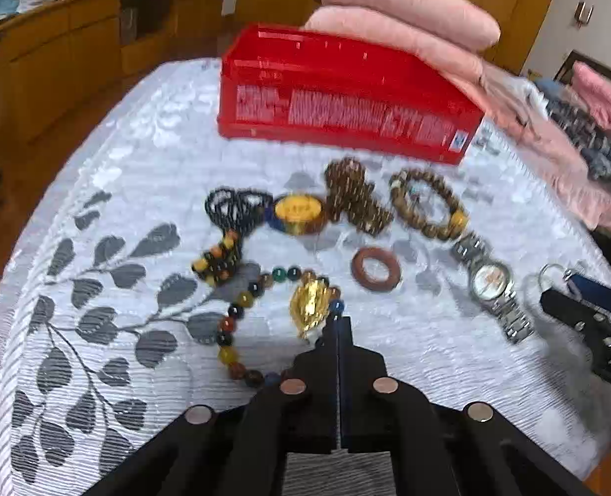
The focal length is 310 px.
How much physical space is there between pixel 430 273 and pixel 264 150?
0.531 ft

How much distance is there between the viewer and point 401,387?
71 millimetres

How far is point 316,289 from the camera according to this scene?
155 mm

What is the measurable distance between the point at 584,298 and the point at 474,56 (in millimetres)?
1051

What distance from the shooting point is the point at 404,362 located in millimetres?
140

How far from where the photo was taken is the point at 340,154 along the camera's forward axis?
257 millimetres

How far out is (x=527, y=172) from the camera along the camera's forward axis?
32.6 centimetres

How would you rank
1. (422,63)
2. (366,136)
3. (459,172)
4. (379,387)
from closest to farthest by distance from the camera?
(379,387)
(366,136)
(459,172)
(422,63)

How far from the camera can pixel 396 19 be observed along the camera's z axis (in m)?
0.764

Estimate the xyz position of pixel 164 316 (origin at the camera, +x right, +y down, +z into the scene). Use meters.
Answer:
(-0.070, 0.034, 0.137)

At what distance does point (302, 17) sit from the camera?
9.677 ft

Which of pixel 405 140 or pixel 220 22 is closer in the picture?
pixel 405 140

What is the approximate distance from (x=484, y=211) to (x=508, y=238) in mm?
33

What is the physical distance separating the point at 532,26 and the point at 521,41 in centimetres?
26.3

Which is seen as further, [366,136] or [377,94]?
[366,136]

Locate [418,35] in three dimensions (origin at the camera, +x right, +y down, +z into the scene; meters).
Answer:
(0.353, -0.709, 0.776)

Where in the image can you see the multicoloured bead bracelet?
(237, 307)

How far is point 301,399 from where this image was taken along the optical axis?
6.8cm
